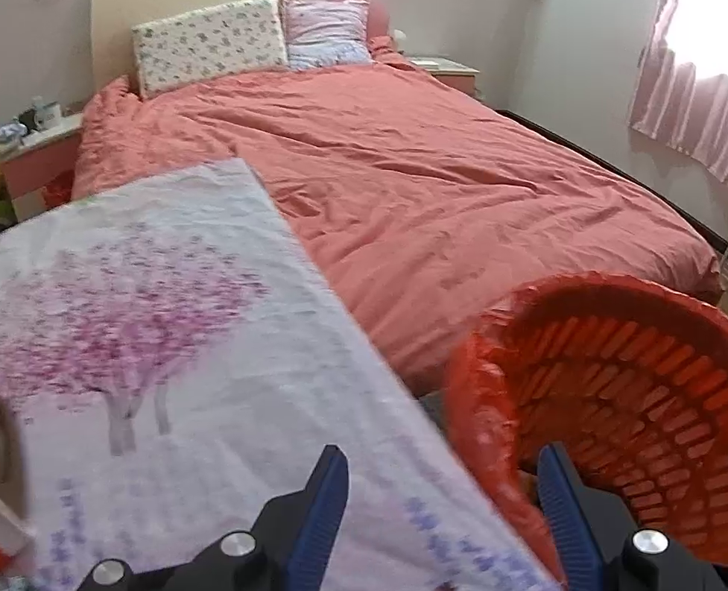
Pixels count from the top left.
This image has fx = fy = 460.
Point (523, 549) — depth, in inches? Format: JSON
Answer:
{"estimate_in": 6.2}
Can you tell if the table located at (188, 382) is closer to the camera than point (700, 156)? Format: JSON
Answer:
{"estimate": true}
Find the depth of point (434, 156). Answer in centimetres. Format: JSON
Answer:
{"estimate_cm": 113.4}
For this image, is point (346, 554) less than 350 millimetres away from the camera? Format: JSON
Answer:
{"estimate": true}
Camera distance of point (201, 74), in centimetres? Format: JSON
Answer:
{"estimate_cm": 167.7}
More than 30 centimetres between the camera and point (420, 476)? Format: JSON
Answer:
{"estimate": false}
